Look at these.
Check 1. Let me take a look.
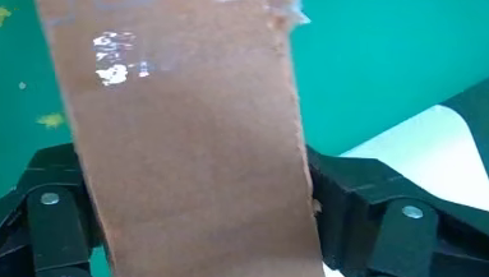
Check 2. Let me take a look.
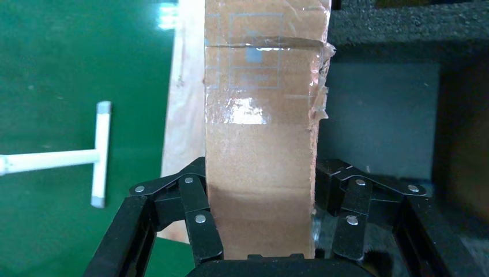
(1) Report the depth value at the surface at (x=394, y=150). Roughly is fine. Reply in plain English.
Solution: I'd say 29 centimeters.
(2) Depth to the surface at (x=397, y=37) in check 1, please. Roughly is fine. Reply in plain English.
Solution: Somewhere near 44 centimeters.
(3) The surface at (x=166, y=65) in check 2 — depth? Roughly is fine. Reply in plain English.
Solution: 35 centimeters, roughly.
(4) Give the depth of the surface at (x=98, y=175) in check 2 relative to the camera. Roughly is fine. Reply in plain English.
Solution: The surface at (x=98, y=175) in check 2 sits about 40 centimeters away.
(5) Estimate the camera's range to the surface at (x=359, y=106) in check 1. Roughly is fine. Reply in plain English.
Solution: Depth: 45 centimeters.
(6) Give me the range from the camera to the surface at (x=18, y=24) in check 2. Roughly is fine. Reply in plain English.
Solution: About 42 centimeters from the camera.
